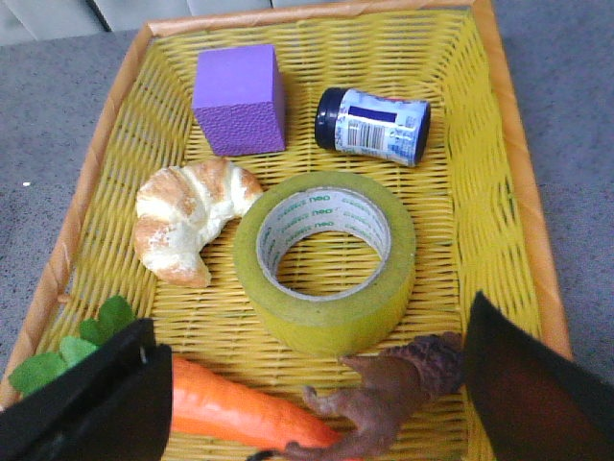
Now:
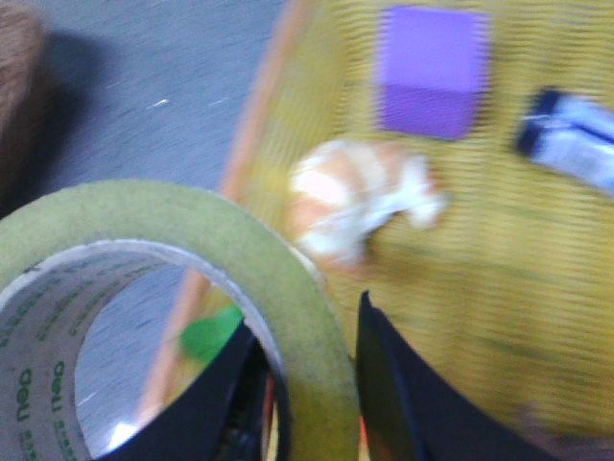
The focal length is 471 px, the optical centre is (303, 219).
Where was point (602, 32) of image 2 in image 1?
[375, 39]
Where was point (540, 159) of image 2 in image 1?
[342, 146]
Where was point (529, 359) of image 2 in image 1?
hidden
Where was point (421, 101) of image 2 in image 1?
[231, 119]
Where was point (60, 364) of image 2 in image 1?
out of view
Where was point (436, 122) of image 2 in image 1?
[256, 137]
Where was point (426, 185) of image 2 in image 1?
[251, 188]
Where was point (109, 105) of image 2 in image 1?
out of view
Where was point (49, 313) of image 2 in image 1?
out of view
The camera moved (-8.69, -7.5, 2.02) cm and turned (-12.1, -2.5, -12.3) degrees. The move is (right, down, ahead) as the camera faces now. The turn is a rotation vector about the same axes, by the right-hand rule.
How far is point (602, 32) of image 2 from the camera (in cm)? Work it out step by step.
Match in image 1: (375, 39)
Lens distortion: small
Without the rotation = (375, 39) rotated by (12.1, 2.5, 12.3) degrees = (458, -63)
Disparity in x = 458 - 602 = -144 px
Pixels from centre = 458 - 303 = 155 px
Depth = (focal length * move right - pixels from centre * move ahead) / disparity = (471 * (-8.69) - 155 * 2.02) / (-144) = (-4092.99 - 313.1) / (-144) = -4406.09 / (-144) = 30.6 cm
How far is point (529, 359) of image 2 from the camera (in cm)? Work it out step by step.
Match in image 1: hidden, so can't triangulate
Estimated depth ~ 28.5 cm
